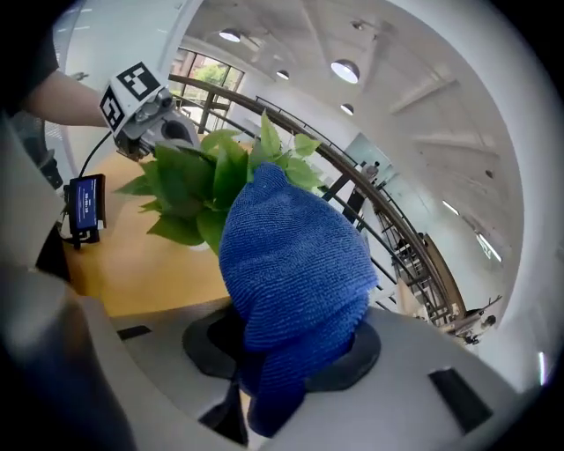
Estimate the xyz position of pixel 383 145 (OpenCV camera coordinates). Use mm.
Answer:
(3660, -2956, 3730)

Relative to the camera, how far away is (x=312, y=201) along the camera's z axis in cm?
8.7

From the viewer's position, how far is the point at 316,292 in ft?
0.198

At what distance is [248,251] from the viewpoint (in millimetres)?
71

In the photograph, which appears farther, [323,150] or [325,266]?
[323,150]

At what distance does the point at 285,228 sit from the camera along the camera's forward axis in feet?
0.249

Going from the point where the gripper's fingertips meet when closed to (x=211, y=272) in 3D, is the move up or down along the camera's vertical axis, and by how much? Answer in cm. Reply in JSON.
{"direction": "down", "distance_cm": 4.2}

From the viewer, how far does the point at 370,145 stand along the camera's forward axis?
13.018ft

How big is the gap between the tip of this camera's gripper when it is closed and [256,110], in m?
1.118

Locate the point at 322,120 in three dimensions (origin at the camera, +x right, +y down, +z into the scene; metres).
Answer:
(1.430, -3.933, 4.044)

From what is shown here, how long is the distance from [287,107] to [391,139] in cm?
402.0

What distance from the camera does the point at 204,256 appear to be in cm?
25.9

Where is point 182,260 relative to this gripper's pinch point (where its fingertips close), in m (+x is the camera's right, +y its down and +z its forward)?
(-0.199, 0.016, 0.125)

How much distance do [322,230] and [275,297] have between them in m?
0.044

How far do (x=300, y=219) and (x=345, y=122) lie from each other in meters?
5.723

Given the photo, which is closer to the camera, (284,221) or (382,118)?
(284,221)

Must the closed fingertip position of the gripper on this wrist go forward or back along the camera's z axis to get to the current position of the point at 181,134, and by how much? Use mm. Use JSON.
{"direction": "forward", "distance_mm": 59}

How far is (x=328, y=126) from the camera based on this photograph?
4118 mm

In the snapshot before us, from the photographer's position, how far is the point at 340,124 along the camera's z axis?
12.846ft

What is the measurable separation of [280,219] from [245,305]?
0.052 m

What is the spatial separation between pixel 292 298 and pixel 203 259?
26.3 cm

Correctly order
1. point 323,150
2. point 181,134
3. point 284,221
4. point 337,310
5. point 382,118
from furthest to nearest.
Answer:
1. point 382,118
2. point 323,150
3. point 181,134
4. point 284,221
5. point 337,310

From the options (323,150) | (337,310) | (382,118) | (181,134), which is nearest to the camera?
(337,310)

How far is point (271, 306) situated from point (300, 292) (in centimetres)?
1.6

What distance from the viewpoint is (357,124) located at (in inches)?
145.14

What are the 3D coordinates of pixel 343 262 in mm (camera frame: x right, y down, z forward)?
(31, 19, 65)

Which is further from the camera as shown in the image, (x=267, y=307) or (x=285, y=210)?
(x=285, y=210)
